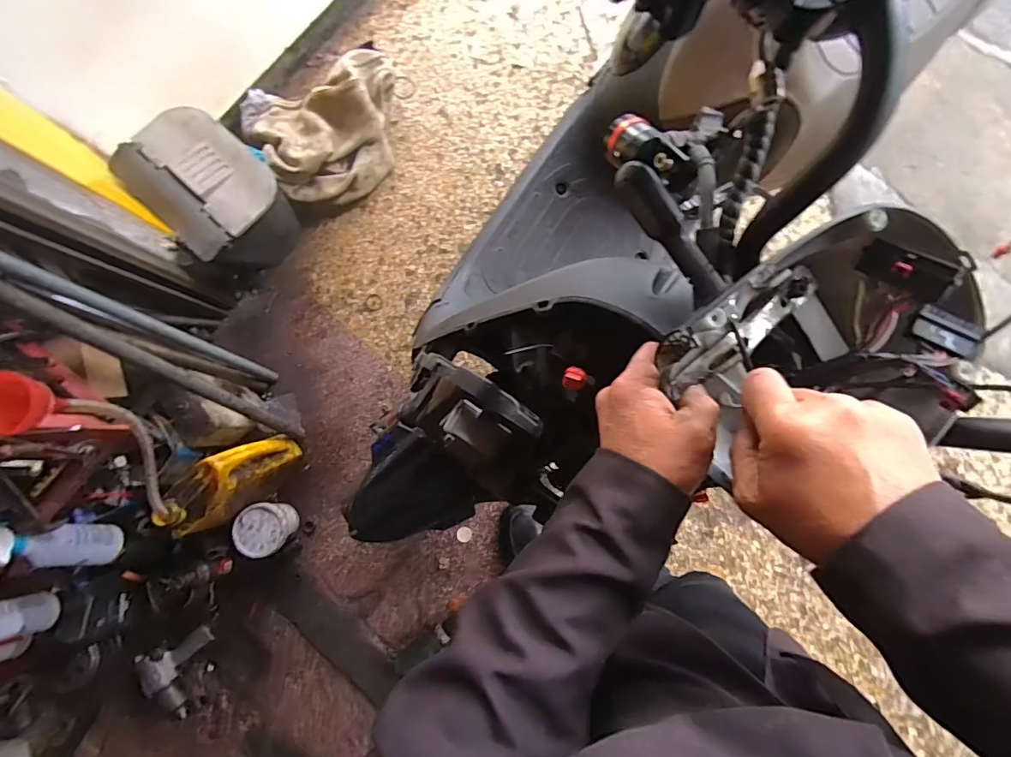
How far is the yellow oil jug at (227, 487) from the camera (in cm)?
108.5
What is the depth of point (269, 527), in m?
1.106
